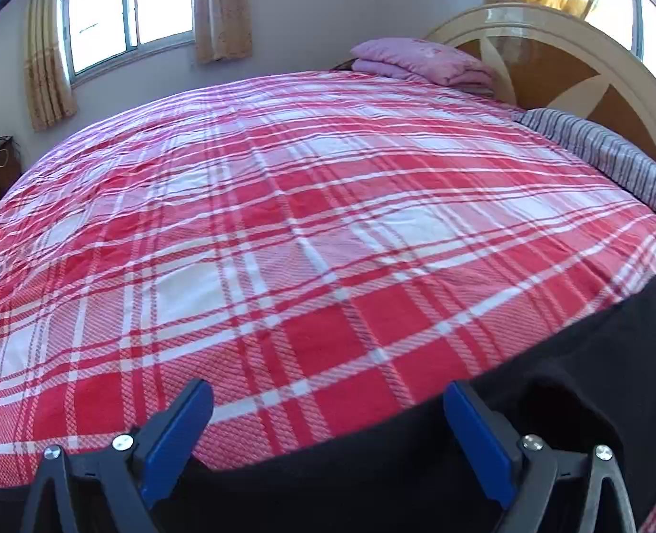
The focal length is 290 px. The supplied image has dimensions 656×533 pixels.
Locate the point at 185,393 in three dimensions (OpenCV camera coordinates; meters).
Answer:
(-0.050, 0.043, 0.085)

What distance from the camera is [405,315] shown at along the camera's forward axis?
140 mm

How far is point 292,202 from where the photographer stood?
0.720 ft

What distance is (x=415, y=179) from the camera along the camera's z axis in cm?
25.1

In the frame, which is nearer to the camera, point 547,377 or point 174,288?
point 547,377

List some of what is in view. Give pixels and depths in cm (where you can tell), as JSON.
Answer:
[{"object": "striped grey pillow", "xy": [612, 165]}, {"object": "folded pink blanket", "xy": [422, 62], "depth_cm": 77.7}, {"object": "woven red-and-white plaid bedspread", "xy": [289, 241], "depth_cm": 18.5}, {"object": "curved wooden headboard", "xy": [574, 41]}]

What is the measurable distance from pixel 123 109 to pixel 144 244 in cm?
191.2

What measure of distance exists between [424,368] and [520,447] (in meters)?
0.063

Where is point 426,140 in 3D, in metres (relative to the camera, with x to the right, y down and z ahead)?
(0.128, -0.169, 0.344)

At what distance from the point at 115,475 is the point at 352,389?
94 mm

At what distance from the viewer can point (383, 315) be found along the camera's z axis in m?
0.141

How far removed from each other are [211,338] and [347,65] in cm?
160.8

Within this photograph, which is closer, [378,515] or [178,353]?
[378,515]

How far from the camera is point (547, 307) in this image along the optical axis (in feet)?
0.453

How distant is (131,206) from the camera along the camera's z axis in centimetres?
23.0

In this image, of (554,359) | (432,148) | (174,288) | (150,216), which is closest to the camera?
(554,359)

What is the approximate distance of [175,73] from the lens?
1333 millimetres

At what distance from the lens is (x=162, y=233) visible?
7.73 inches
